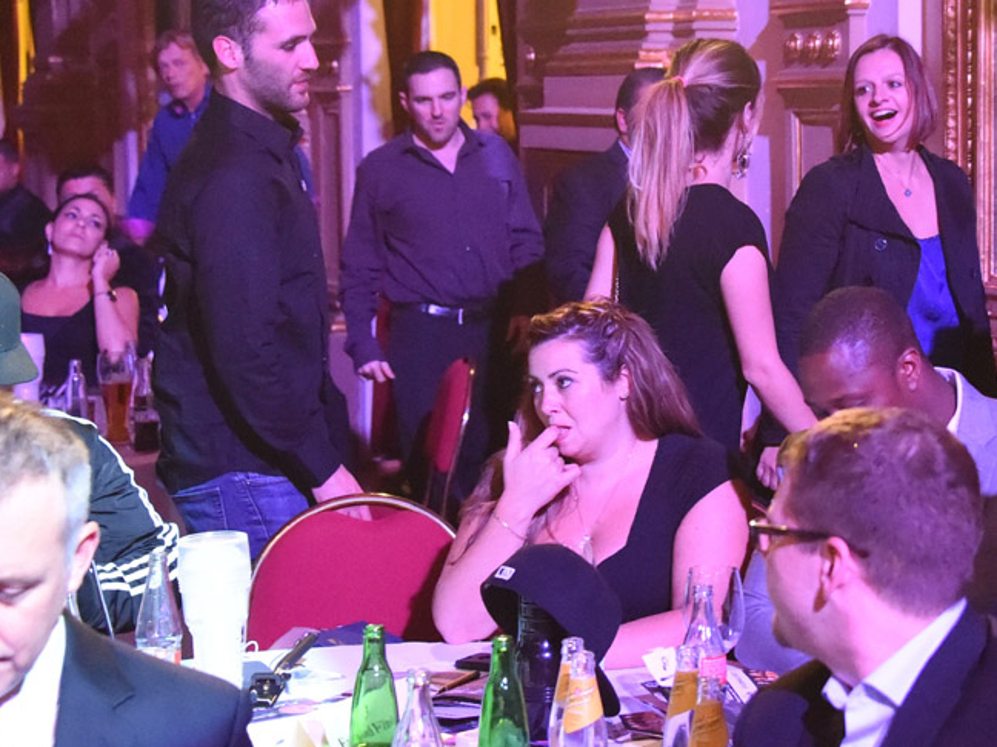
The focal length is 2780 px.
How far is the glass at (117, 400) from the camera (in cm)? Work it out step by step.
Edge pixels: (126, 342), (118, 445)
Real size ≈ 23.7 cm
Size in the image = √((126 - 118)² + (445 - 342)²) = 103 px
Depth = focal length × real size / size in the image = 2780 × 23.7 / 103 = 639.7 cm
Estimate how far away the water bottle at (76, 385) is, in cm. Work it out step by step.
Edge pixels: (74, 358), (77, 418)
Real size ≈ 15.1 cm
Size in the image = √((77 - 74)² + (418 - 358)²) = 60 px
Depth = focal length × real size / size in the image = 2780 × 15.1 / 60 = 699.6 cm
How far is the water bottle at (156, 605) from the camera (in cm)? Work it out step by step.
Edge pixels: (164, 548), (157, 657)
Real size ≈ 15.7 cm
Size in the image = √((164 - 157)² + (657 - 548)²) = 109 px
Depth = focal length × real size / size in the image = 2780 × 15.7 / 109 = 400.4 cm
